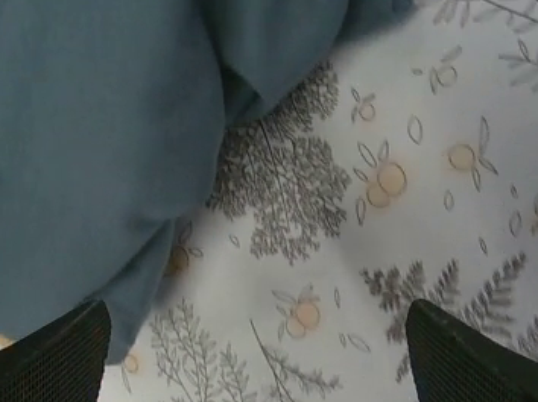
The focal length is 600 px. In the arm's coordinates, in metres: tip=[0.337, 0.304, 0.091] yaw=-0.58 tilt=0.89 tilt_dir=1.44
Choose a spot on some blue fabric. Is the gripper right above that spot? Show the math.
Blue fabric: pixel (64, 31)
Spot straight below the gripper: (355, 272)
Gap right in the image: about -0.057 m
Gap up in the image: about 0.074 m
Image right, in the arm's axes = (cos(yaw), sin(yaw)) = (cos(-0.58), sin(-0.58)) = (0.836, -0.548)
Image up, in the arm's axes = (-sin(yaw), cos(yaw)) = (0.548, 0.836)
Move = gap right * image right + gap up * image up = -0.057 * (0.836, -0.548) + 0.074 * (0.548, 0.836) = (-0.007, 0.093) m
Goal = tip + move = (0.337, 0.304) + (-0.007, 0.093) = (0.330, 0.397) m
Length of the move = sqrt((-0.007)^2 + 0.093^2) = 0.093 m
Lined up (within 0.02 m)? 0.093 >= 0.02, so no
